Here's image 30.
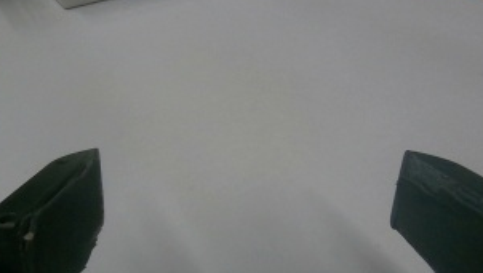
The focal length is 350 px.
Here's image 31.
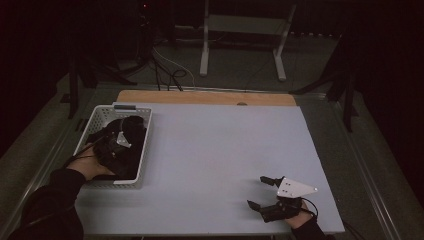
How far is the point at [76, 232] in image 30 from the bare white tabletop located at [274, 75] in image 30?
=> ~22.5cm
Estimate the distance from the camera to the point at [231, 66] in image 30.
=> It's roughly 28.6cm from the lens.
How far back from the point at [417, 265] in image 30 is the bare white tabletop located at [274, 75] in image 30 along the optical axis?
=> It's 11.3cm farther away.
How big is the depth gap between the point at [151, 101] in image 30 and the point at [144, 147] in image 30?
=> The gap is 3.5cm.
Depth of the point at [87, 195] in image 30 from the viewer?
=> 7.8cm or so.
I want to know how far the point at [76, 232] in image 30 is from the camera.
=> Looks like 7.3cm.
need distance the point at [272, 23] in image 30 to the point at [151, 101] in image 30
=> The distance is about 16.2cm.
